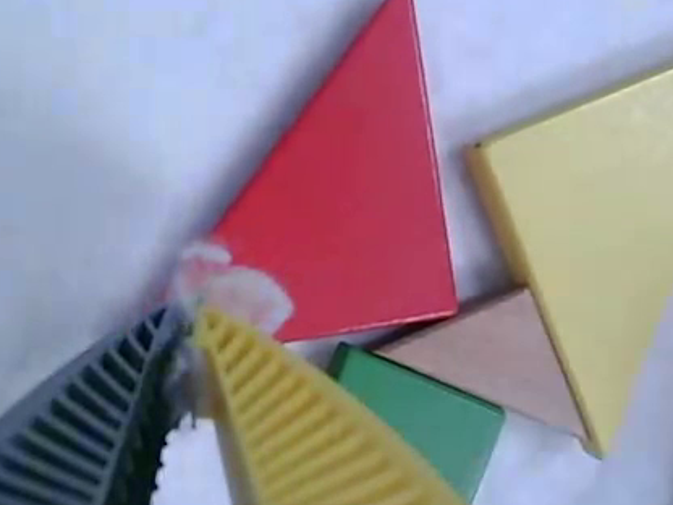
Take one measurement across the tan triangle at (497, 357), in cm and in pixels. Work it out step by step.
Physical size ~ 2.3 cm
Endpoints: (481, 396), (527, 288)
Apparent size = sqrt((527 - 481)**2 + (396 - 288)**2) = 117 px
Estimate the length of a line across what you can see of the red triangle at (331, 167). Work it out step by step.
Physical size ~ 3.7 cm
Endpoints: (248, 180), (435, 153)
Apparent size = sqrt((435 - 248)**2 + (180 - 153)**2) = 189 px
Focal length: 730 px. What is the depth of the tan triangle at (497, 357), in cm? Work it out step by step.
Distance from the camera = focal length * physical size / apparent size = 730 * 2.3 / 117 = 14.4 cm
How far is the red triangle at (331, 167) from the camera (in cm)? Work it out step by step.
Distance from the camera = focal length * physical size / apparent size = 730 * 3.7 / 189 = 14.3 cm
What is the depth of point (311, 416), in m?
0.10
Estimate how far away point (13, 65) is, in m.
0.14
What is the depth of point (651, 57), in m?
0.16
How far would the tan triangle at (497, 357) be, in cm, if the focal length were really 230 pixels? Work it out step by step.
Distance from the camera = focal length * physical size / apparent size = 230 * 2.3 / 117 = 4.5 cm
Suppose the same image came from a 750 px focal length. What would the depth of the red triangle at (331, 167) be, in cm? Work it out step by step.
Distance from the camera = focal length * physical size / apparent size = 750 * 3.7 / 189 = 14.7 cm
